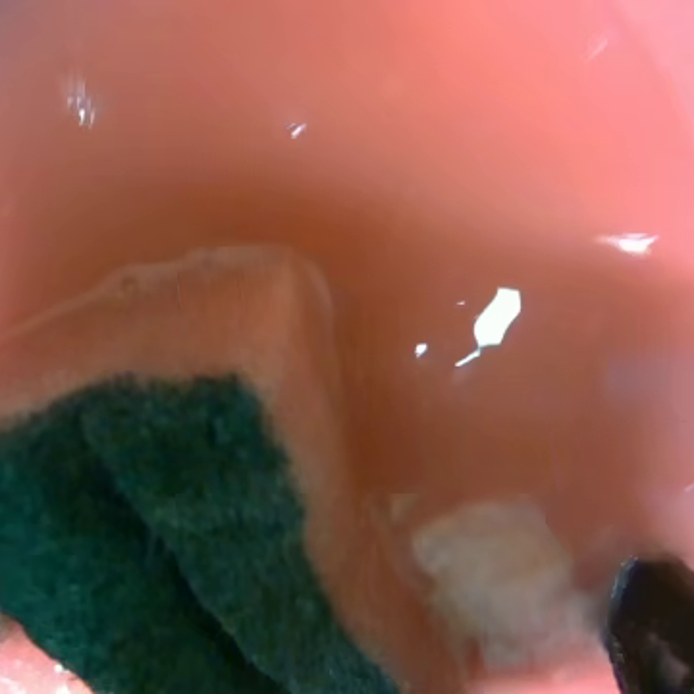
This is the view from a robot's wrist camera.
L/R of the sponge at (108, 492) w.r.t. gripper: left
